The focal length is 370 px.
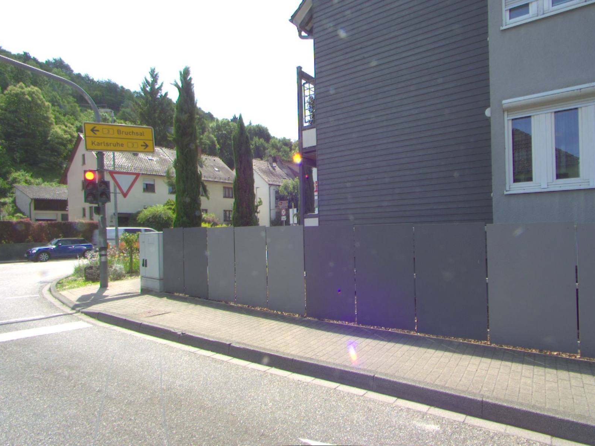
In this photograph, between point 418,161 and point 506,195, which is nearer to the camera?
point 506,195

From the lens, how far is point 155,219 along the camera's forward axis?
3325cm

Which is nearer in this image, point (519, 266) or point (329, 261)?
point (519, 266)

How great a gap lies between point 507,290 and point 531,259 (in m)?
0.43

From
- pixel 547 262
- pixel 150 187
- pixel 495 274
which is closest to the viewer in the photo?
pixel 547 262

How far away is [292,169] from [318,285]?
54.8m

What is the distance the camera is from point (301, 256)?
5911 mm

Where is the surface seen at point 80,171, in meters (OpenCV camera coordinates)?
(-22.62, -5.12, 39.80)

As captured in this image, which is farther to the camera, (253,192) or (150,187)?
(150,187)

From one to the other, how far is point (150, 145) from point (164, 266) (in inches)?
165

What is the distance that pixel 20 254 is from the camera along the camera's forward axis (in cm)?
2569

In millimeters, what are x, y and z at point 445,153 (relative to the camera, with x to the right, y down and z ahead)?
(3163, -1432, 7641)

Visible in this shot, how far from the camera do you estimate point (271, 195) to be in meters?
51.9

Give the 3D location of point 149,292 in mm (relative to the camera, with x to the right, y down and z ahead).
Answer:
(-3454, 1575, 8776)

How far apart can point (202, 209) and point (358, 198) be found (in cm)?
436

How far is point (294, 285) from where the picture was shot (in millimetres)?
5970

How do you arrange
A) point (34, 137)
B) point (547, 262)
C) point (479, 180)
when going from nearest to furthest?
point (547, 262) < point (479, 180) < point (34, 137)

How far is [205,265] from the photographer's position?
763 centimetres

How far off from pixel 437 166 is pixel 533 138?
2229 millimetres

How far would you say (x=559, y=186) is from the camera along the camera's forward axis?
5473 mm

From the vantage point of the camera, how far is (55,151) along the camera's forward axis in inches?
2604

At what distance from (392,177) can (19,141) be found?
72.1 meters

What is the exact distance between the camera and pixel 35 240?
87.6 ft
